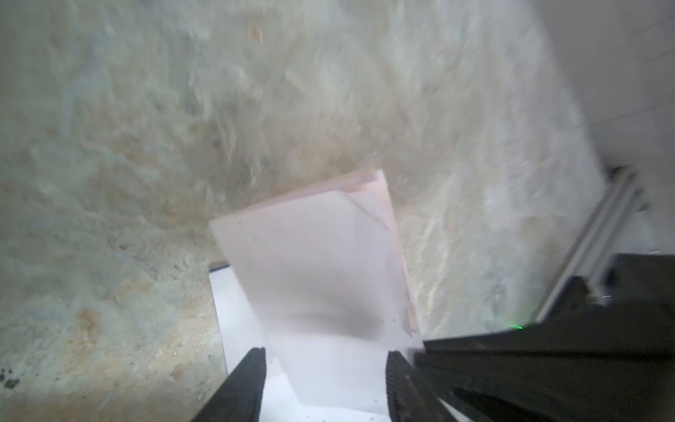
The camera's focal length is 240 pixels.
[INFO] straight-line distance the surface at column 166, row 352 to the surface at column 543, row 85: 495 millimetres
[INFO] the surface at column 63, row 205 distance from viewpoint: 145 millimetres
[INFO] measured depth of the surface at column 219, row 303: 174 millimetres
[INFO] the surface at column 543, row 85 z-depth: 311 millimetres
